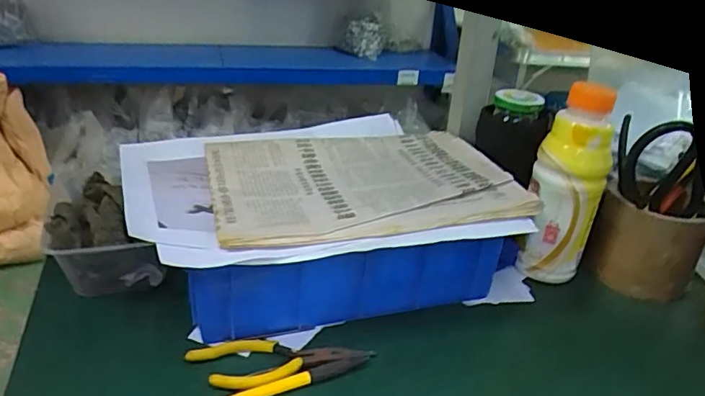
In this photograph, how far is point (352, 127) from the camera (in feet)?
2.154

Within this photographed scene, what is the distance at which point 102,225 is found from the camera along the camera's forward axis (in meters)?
0.500

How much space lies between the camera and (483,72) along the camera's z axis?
56.8 cm

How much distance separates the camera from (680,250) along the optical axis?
0.521 metres

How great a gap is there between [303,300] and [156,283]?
0.491ft

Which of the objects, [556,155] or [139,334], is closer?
[139,334]

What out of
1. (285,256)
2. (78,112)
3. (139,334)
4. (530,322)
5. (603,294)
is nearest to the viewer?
(285,256)

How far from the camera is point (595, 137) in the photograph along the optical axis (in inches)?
19.16

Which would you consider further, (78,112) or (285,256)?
(78,112)

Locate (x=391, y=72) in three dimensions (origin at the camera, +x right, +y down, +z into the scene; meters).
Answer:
(0.180, -0.577, 2.519)

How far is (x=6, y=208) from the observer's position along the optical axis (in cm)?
189.5

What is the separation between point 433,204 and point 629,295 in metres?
0.237

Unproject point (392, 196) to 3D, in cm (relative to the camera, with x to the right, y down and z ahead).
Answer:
(3.6, -0.1, 49.2)

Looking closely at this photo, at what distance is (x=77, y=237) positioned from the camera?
469 mm

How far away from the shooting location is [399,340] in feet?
1.520

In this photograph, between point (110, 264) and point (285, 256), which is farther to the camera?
point (110, 264)

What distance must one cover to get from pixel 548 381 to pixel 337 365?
17.2 centimetres

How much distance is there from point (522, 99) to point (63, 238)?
44.1cm

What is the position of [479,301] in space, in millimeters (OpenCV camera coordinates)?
(122, 99, 528)

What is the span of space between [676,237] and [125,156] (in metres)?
0.545

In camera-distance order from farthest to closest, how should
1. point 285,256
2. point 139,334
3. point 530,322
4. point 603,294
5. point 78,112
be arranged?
point 78,112 → point 603,294 → point 530,322 → point 139,334 → point 285,256

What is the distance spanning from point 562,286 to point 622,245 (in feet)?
0.228

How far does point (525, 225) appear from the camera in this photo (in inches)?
18.40
